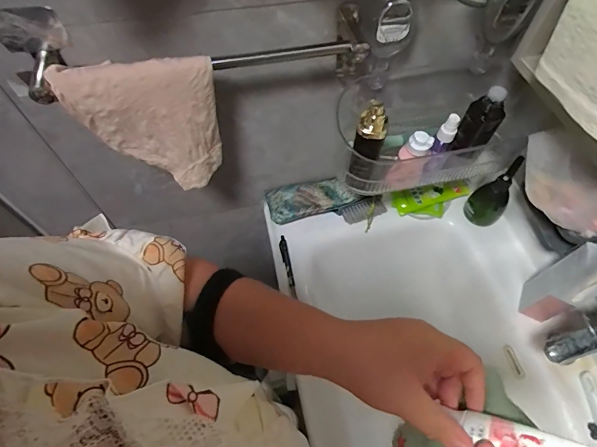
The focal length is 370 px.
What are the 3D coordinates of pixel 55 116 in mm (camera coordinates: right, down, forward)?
(-321, -142, 489)

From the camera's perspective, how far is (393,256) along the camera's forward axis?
2.544ft

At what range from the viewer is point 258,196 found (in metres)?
0.733

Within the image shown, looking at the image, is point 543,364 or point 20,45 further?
point 543,364

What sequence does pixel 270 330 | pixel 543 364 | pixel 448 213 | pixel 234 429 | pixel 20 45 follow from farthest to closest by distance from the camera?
pixel 448 213
pixel 543 364
pixel 20 45
pixel 270 330
pixel 234 429

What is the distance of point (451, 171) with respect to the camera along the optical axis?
566mm

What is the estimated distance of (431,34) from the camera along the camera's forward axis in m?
0.519

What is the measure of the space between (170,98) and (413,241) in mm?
538

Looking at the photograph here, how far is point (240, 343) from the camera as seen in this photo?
0.306m

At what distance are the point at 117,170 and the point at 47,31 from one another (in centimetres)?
24.5

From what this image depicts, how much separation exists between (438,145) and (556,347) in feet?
1.042

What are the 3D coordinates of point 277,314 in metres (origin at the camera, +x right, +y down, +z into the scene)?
(-0.017, 0.074, 0.301)

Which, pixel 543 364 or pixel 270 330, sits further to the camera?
pixel 543 364

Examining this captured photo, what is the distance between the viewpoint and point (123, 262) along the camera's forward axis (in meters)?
0.303

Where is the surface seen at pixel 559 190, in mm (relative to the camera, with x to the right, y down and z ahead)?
(369, -46, 521)

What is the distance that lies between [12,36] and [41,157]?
0.197 m

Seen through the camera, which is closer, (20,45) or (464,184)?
(20,45)

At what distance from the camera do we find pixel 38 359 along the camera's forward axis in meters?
0.183

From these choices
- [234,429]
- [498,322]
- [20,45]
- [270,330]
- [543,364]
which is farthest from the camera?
[498,322]

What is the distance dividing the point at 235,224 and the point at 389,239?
33.6cm

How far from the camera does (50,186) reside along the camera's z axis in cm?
60.6

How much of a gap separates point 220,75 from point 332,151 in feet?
0.755

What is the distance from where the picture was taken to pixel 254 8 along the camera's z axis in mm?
439
